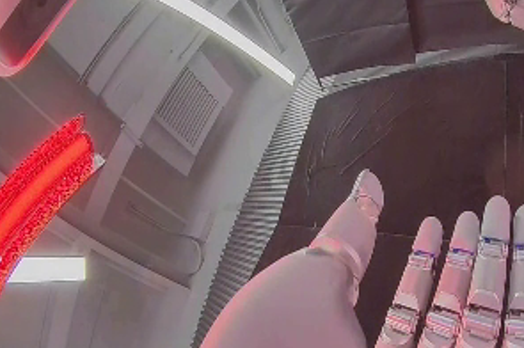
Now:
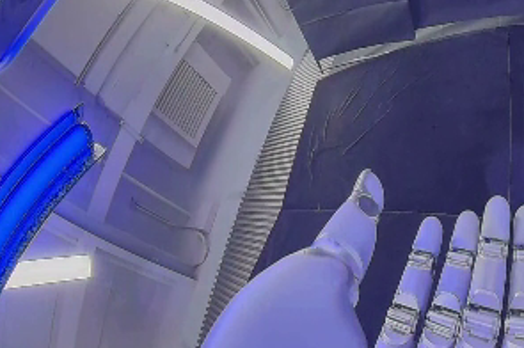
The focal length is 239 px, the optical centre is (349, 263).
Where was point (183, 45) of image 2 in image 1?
[187, 53]
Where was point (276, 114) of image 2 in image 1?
[275, 128]
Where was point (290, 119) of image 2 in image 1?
[289, 135]
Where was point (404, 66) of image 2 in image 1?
[403, 89]
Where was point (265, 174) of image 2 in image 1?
[262, 188]
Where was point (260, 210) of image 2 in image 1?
[256, 223]
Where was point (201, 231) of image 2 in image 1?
[197, 240]
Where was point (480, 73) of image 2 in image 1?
[477, 100]
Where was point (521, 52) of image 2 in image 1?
[518, 80]
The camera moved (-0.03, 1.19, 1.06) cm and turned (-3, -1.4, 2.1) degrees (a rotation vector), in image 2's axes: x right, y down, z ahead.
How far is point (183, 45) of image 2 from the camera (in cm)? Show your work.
Match in image 1: (187, 53)
Lens distortion: too large to triangulate
Depth by eye ≈ 133.4 cm
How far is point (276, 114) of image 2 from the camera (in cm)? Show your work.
Match in image 1: (275, 128)
Lens distortion: too large to triangulate
Depth by eye ≈ 155.3 cm
